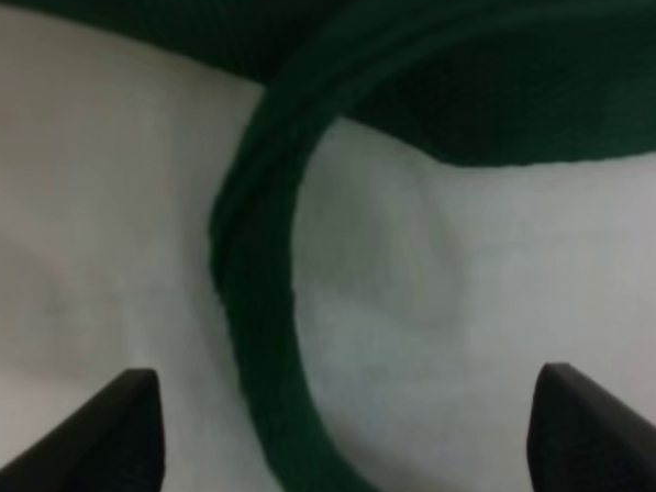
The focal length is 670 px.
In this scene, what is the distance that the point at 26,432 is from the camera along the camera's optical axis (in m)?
0.170

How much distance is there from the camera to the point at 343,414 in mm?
169

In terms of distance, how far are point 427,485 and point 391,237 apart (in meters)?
0.068

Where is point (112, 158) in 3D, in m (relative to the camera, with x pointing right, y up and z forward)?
(-0.048, 0.020, 0.150)

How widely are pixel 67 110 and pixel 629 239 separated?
13.0 centimetres

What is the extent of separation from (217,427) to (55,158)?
76 mm

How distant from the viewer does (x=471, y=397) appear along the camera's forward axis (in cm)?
16.8

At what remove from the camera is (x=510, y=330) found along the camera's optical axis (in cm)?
16.2

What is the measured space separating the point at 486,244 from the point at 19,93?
0.359ft

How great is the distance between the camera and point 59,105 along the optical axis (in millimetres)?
147

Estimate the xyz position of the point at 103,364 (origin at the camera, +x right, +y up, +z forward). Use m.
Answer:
(-0.055, -0.029, 0.165)

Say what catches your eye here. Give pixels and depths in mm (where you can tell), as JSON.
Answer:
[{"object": "green strap", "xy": [260, 346]}, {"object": "cream cloth", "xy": [445, 313], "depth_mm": 161}]

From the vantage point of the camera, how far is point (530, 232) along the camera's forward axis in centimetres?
15.5

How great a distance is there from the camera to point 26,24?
0.466ft

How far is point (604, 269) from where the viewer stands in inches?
6.20

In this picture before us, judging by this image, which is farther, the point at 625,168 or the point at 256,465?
the point at 256,465
